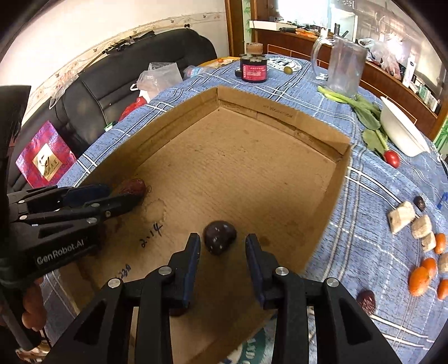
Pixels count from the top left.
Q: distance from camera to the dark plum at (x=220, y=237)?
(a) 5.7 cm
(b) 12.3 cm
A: (b)
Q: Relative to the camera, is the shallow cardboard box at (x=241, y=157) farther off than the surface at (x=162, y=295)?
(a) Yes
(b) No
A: (a)
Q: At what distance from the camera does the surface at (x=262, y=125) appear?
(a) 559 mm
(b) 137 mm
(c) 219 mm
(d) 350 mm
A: (c)
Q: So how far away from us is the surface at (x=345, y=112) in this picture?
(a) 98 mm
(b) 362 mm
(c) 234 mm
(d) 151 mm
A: (c)
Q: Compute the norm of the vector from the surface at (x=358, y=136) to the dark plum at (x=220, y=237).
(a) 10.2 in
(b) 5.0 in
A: (a)
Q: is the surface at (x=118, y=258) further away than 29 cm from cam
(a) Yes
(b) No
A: (b)
